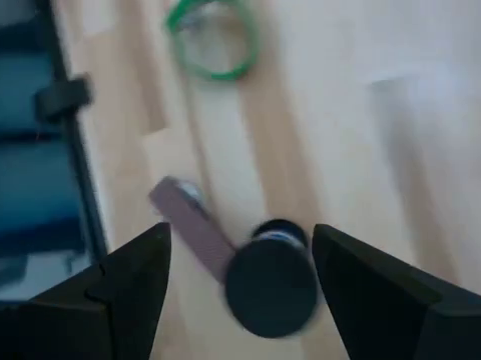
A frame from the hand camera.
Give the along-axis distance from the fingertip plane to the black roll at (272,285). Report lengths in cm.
About 2.4 centimeters.
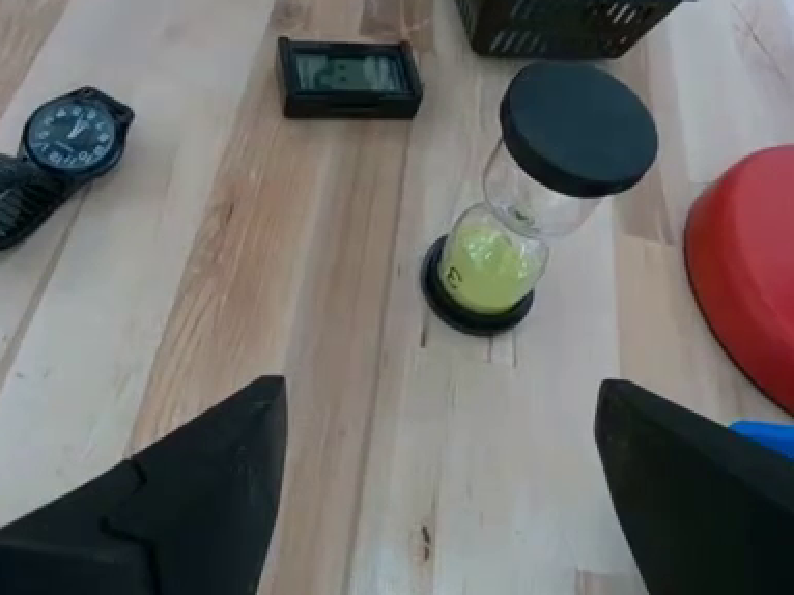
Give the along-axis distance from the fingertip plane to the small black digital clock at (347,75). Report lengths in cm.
About 22.2 centimeters.
